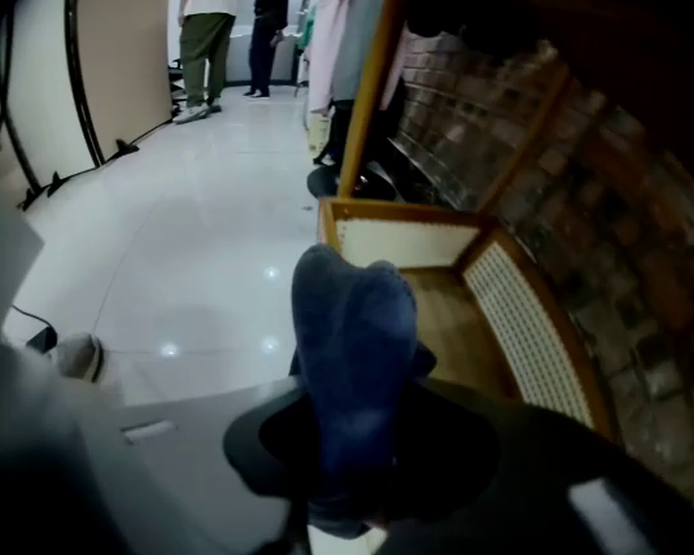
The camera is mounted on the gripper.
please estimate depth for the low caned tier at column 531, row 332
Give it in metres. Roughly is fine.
It's about 0.22 m away.
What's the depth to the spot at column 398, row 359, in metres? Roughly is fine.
That's 0.08 m.
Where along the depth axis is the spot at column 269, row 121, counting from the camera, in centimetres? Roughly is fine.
Roughly 105 cm.
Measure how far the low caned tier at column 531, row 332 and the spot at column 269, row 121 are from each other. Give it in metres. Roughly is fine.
That's roughly 1.59 m.
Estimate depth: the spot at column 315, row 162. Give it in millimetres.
It's 695 mm away.
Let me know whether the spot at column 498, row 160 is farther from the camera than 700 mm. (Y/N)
N
